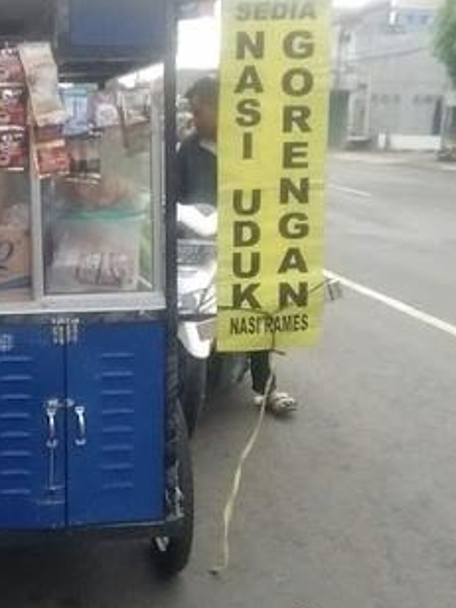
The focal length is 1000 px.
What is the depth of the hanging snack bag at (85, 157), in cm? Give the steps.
Opposite edges: (84, 132), (84, 177)
Real size: about 16.2 cm
Size in pixels = 177 - 132 = 45 px
Depth = focal length * real size / size in pixels = 1000 * 16.2 / 45 = 360.0 cm
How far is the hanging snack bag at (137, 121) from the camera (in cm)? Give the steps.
Opposite edges: (135, 89), (135, 154)
Real size: about 22.8 cm
Size in pixels = 154 - 89 = 65 px
Depth = focal length * real size / size in pixels = 1000 * 22.8 / 65 = 350.8 cm
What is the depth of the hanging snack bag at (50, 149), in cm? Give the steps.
Opposite edges: (50, 127), (50, 178)
Real size: about 16.8 cm
Size in pixels = 178 - 127 = 51 px
Depth = focal length * real size / size in pixels = 1000 * 16.8 / 51 = 329.4 cm
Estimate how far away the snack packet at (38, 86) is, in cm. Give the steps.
Opposite edges: (34, 43), (49, 127)
Real size: about 27.8 cm
Size in pixels = sqrt((49 - 34)^2 + (127 - 43)^2) = 85 px
Depth = focal length * real size / size in pixels = 1000 * 27.8 / 85 = 327.1 cm
